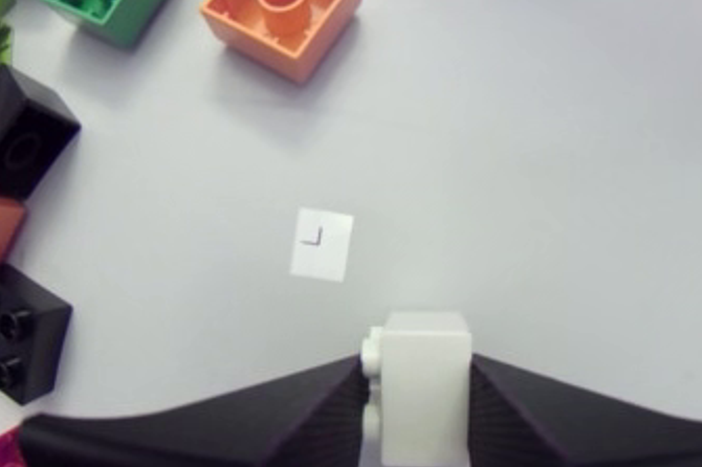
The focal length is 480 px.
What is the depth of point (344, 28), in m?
0.128
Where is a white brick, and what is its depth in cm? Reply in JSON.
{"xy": [428, 375], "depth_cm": 9.2}
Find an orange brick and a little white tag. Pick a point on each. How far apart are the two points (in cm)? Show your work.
Orange brick: at (283, 3), depth ≈ 11.6 cm
Little white tag: at (319, 243), depth ≈ 12.8 cm
Difference across the image ≈ 6.7 cm
Depth difference = 12.8 - 11.6 = 1.2 cm
Distance = √(difference across the image² + depth difference²) = √(6.7² + 1.2²) = 6.8 cm
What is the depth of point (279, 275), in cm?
12.6
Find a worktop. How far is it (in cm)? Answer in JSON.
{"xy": [602, 212], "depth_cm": 14.1}
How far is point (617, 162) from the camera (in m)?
0.142
